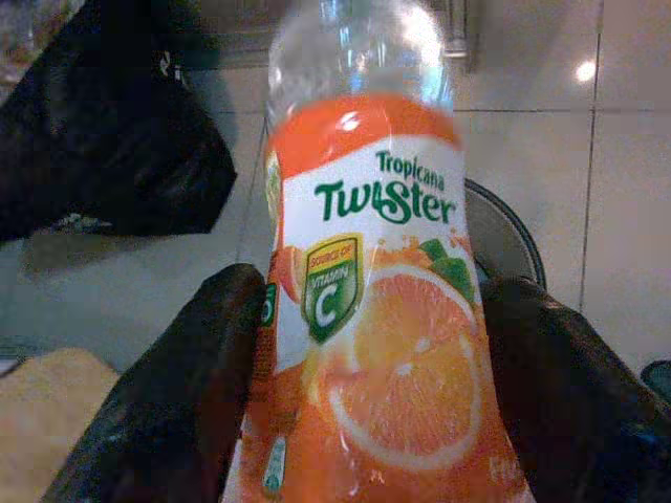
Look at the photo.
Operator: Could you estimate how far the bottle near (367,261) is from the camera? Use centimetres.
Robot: In this image, the depth of the bottle near (367,261) is roughly 8.1 centimetres.
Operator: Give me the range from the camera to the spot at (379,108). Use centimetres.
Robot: In camera coordinates, the spot at (379,108) has a depth of 9.3 centimetres.
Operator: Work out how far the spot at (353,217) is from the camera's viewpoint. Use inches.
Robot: The range from the camera to the spot at (353,217) is 3.4 inches.
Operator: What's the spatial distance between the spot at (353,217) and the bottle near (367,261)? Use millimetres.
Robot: Going straight from the spot at (353,217) to the bottle near (367,261) covers 10 millimetres.
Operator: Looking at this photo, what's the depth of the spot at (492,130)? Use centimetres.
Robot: The spot at (492,130) sits 67.2 centimetres from the camera.
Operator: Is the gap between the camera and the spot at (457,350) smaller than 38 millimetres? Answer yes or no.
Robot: No
